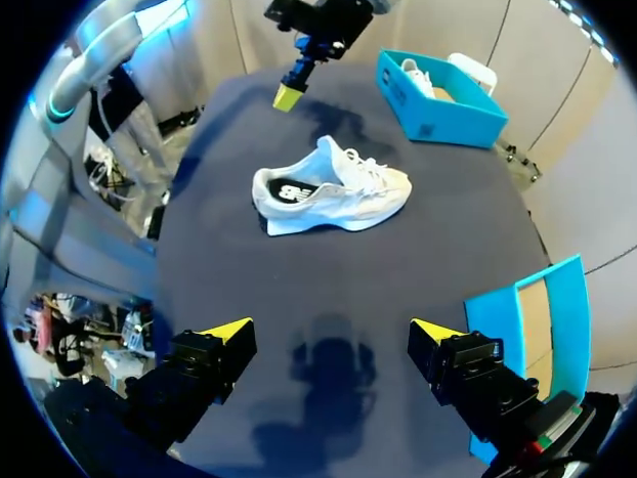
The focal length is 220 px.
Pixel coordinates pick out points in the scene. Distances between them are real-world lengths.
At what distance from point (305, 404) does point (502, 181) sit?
716 mm

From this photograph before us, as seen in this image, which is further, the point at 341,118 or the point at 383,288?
the point at 341,118

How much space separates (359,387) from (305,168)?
0.38 m

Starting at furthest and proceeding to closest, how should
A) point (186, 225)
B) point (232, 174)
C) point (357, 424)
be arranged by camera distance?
point (232, 174), point (186, 225), point (357, 424)

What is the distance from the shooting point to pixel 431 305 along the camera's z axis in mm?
332

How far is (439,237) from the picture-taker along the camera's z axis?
37.9 cm

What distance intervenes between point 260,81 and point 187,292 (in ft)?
2.59

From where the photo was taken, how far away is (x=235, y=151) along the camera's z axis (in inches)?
19.73

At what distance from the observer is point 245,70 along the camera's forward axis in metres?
1.48

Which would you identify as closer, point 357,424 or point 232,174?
point 357,424

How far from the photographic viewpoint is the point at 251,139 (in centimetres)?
51.5

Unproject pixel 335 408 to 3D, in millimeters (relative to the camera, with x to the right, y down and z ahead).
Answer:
(23, 282, 276)

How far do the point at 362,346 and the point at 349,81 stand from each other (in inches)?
31.85

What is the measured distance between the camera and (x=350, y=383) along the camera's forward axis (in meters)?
0.29

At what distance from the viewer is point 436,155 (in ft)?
1.52

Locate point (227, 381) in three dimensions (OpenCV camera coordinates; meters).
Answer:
(-0.038, 0.058, 0.069)

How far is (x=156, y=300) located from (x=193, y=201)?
24.6 centimetres

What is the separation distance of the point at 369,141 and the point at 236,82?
0.68 m

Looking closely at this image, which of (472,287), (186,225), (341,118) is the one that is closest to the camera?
(472,287)

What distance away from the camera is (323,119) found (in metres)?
0.53

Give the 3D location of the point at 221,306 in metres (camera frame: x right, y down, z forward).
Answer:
(-0.180, 0.122, 0.355)

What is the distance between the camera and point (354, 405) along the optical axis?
0.906 ft

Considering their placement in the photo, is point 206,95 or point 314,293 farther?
point 206,95
